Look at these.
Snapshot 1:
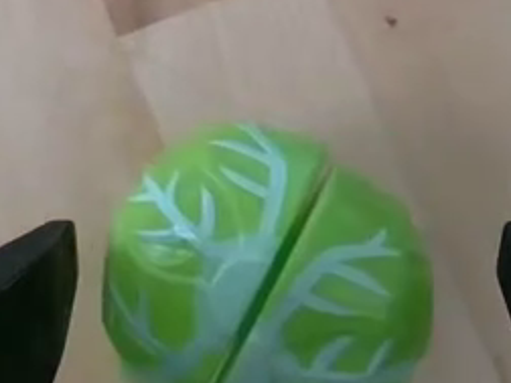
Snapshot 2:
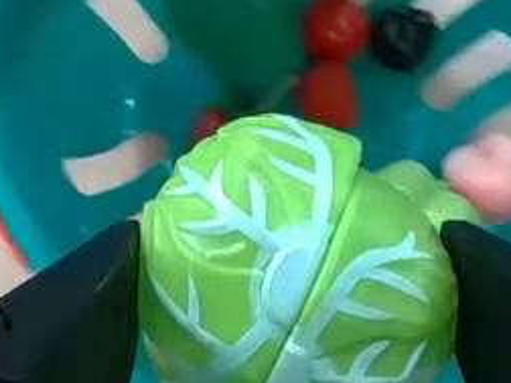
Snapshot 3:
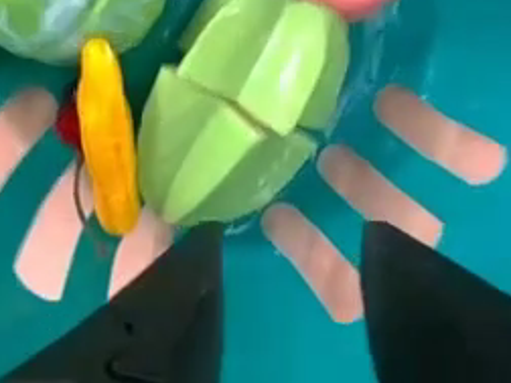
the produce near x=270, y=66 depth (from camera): 0.162m
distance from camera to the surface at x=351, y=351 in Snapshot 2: 0.091m
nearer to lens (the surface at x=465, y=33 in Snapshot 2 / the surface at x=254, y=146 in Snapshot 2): the surface at x=254, y=146 in Snapshot 2
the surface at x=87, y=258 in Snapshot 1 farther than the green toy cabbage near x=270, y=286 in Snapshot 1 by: 0.035m
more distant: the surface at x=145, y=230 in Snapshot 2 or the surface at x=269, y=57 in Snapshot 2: the surface at x=269, y=57 in Snapshot 2
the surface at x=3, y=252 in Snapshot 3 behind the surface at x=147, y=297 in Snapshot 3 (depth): 0.082m
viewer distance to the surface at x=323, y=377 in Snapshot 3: 0.175m
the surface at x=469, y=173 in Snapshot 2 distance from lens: 0.235m
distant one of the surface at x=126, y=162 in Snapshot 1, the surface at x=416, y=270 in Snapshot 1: the surface at x=126, y=162 in Snapshot 1
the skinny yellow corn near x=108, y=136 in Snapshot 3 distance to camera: 0.166m
